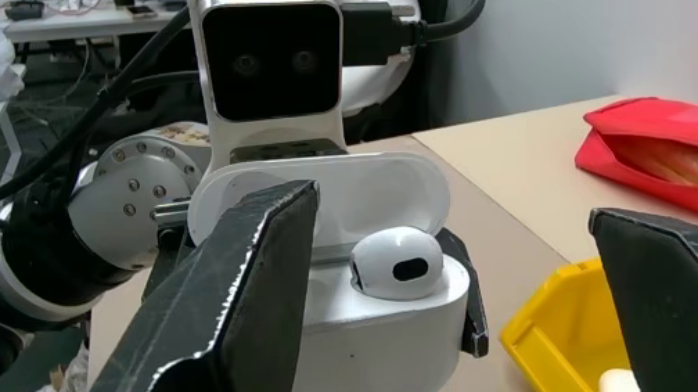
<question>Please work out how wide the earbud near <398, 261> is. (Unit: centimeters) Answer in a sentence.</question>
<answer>The earbud near <398, 261> measures 2.0 centimeters across.</answer>
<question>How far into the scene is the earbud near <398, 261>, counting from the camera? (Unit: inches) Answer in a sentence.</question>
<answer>From the lens, the earbud near <398, 261> is about 4.7 inches away.</answer>
